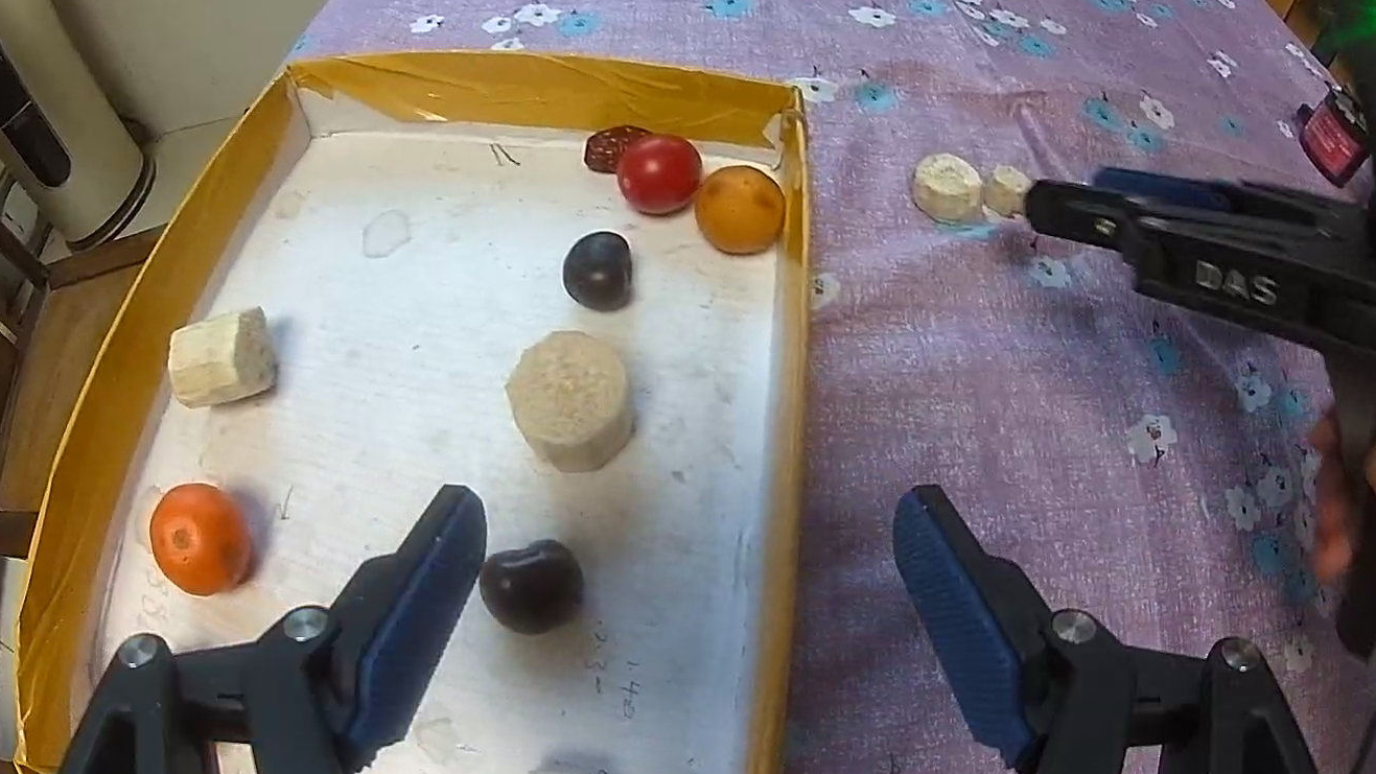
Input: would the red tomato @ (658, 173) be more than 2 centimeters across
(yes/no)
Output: yes
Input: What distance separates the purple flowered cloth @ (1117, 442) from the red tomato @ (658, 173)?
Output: 19.6 centimeters
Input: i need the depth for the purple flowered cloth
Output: 19.3 centimeters
